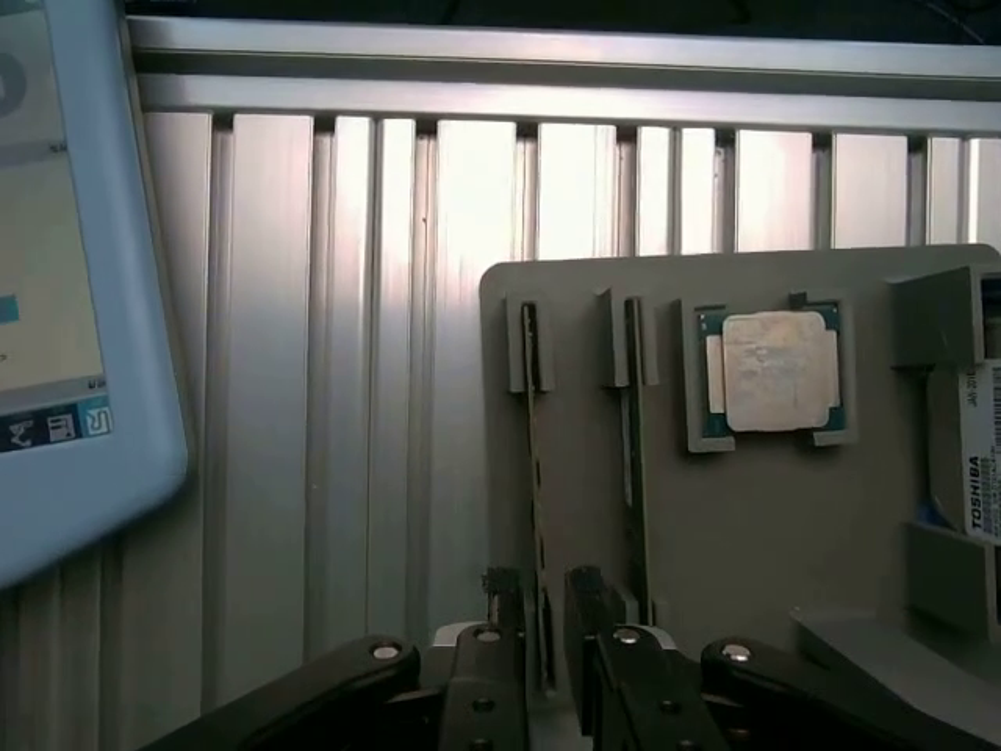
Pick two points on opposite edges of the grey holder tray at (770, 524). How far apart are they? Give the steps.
Physical size ≈ 16.9 cm
Edges: (490, 463), (921, 446)
Apparent size = sqrt((921 - 490)^2 + (463 - 446)^2) = 431 px
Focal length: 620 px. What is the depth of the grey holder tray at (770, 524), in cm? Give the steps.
Depth = focal length * physical size / apparent size = 620 * 16.9 / 431 = 24.3 cm
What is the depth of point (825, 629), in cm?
22.8
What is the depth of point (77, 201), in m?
0.21
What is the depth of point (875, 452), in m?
0.24
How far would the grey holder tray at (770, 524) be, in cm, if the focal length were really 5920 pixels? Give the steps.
Depth = focal length * physical size / apparent size = 5920 * 16.9 / 431 = 232.1 cm
